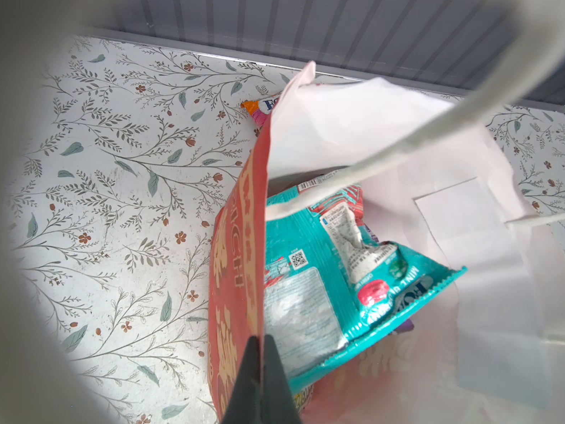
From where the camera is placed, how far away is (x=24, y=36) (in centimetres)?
36.8

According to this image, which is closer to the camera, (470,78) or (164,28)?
(164,28)

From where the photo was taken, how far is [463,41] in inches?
19.48

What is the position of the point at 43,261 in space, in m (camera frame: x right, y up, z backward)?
(-0.315, -0.061, -0.286)

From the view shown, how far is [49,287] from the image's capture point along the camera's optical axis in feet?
0.917

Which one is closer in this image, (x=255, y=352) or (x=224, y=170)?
(x=255, y=352)

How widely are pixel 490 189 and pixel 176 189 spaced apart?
0.351 meters

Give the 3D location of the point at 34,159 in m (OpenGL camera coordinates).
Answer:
(-0.364, 0.072, -0.317)

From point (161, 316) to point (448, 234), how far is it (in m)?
0.324

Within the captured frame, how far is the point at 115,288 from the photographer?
0.978 ft

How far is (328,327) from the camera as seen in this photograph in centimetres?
13.2

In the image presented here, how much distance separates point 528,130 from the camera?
57.5 centimetres

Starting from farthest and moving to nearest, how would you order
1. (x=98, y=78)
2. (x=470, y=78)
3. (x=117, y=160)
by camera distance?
(x=470, y=78)
(x=98, y=78)
(x=117, y=160)

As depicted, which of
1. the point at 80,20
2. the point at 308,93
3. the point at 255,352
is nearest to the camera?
the point at 255,352

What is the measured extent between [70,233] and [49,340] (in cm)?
12.6

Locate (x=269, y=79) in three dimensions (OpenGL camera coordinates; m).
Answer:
(-0.027, 0.234, -0.457)

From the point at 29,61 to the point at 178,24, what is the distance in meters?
0.254

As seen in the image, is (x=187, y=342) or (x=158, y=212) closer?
(x=187, y=342)

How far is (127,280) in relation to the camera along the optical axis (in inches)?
11.99

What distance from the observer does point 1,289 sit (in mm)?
266

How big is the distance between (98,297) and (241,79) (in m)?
0.402

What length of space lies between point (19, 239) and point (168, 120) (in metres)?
0.258

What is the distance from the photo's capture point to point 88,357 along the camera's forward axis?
271 mm
